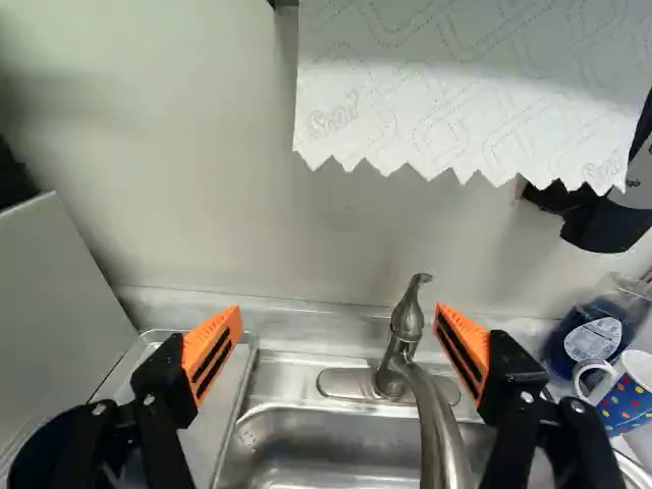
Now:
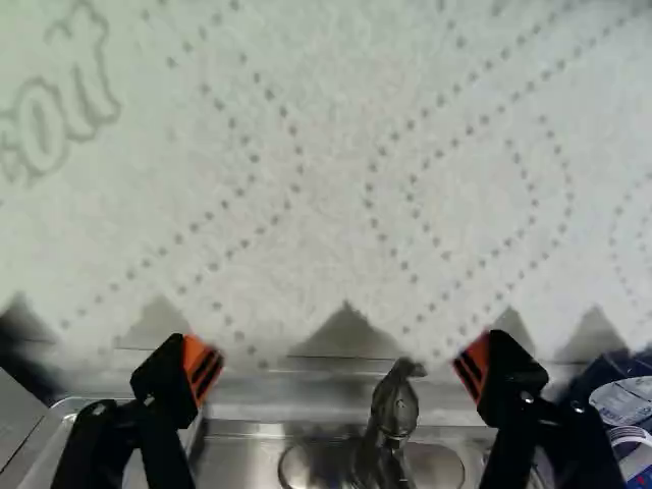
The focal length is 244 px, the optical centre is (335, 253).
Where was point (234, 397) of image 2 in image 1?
[281, 333]
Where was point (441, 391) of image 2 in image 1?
hidden
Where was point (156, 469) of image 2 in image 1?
on the gripper
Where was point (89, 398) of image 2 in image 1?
[170, 330]
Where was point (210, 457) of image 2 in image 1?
[265, 373]
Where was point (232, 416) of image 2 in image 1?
[279, 347]
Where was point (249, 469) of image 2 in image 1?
[294, 382]
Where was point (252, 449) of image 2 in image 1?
[296, 370]
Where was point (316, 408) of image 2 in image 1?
[343, 345]
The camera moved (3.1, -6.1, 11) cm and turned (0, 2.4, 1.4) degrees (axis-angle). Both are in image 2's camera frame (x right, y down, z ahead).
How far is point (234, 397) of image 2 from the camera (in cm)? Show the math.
Same point in image 1: (281, 333)
Lens distortion: small
With the camera's turn undone = (281, 333) rotated by (0, -2.4, -1.4) degrees = (272, 335)
Disparity in y = 335 − 397 = -62 px
Pixels from centre = 335 − 253 = 82 px
Depth = (focal length × move down − pixels from centre × move ahead) / disparity = (244 × (-6.1) − 82 × 11) / (-62) = (-1488.4 − 902) / (-62) = -2390.4 / (-62) = 38.6 cm
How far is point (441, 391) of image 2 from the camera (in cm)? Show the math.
Same point in image 1: hidden, so can't triangulate
Depth ≈ 38.2 cm
